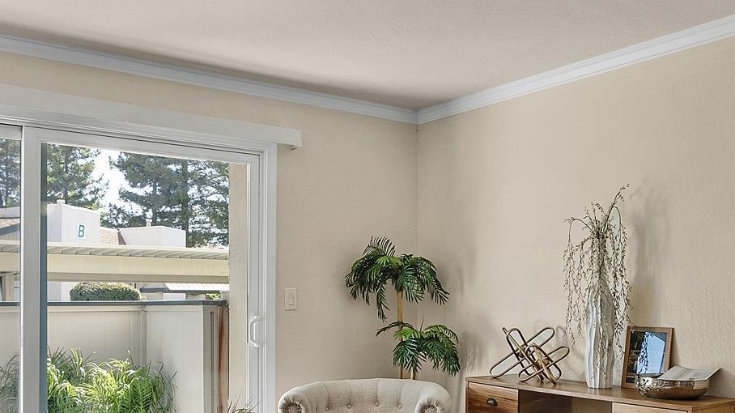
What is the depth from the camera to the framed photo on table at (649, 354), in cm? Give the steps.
Edges: (633, 325), (633, 383)
True size parallel to the image plane ≈ 26.9 cm
Apparent size = 383 - 325 = 58 px
Focal length ≈ 860 px
Depth = focal length × true size / apparent size = 860 × 26.9 / 58 = 398.9 cm
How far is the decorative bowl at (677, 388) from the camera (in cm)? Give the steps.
Edges: (636, 385), (708, 390)
True size parallel to the image plane ≈ 30.3 cm
Apparent size = √((708 - 636)² + (390 - 385)²) = 72 px
Depth = focal length × true size / apparent size = 860 × 30.3 / 72 = 361.9 cm
